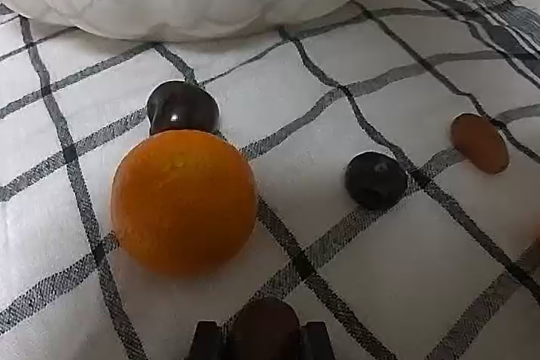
[request] If you number the objects in this photo along a horizontal line so that the small brown fruit seen at (472, 132) gets a larger number than the dark fruit seen at (375, 180), do you start counting from the right or left?
[reply] left
[request] With pixel columns counted from the left edge, is the centre column minus the dark fruit seen at (375, 180)'s column positive or negative?
[reply] negative
